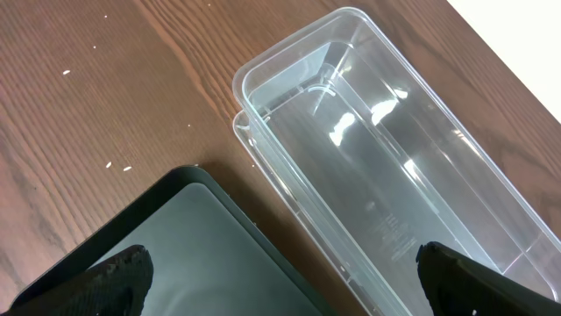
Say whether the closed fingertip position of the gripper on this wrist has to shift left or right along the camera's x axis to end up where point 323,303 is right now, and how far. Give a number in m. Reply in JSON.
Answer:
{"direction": "right", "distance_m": 0.040}

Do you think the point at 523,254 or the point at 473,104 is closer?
the point at 523,254

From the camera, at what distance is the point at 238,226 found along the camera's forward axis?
0.927ft

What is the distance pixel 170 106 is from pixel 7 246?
0.192 metres

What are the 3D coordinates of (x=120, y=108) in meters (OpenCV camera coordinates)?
(-0.171, -0.052, 0.298)

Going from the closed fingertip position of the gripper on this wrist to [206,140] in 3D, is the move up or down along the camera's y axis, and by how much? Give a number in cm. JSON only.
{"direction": "up", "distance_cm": 5.2}

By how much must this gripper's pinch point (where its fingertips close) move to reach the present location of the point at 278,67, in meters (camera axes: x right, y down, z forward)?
(-0.003, -0.111, 0.146)

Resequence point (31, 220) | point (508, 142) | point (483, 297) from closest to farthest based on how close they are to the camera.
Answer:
point (483, 297) < point (31, 220) < point (508, 142)

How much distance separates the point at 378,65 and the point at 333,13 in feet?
0.267

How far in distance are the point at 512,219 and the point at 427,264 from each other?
32.5 cm

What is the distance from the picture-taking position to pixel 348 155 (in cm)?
31.8

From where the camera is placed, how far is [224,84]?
0.321 metres

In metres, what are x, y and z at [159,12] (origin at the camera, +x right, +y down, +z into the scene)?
(-0.146, -0.171, 0.333)

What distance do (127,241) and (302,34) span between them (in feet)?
0.814

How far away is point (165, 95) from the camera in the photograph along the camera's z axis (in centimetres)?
30.8

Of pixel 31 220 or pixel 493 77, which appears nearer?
pixel 31 220

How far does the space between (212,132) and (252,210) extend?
3.66 inches

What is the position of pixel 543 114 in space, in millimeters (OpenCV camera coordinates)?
(344, -58, 372)

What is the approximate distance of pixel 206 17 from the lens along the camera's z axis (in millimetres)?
339

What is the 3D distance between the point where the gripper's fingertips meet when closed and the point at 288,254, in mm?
197

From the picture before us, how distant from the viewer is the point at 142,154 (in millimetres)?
289

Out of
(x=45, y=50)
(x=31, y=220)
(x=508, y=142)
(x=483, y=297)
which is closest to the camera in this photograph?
(x=483, y=297)

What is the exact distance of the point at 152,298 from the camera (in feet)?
0.851

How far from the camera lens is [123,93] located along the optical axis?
0.303 metres

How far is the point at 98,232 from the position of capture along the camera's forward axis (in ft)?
0.818

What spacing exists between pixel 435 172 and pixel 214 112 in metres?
0.259

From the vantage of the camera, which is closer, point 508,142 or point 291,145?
point 291,145
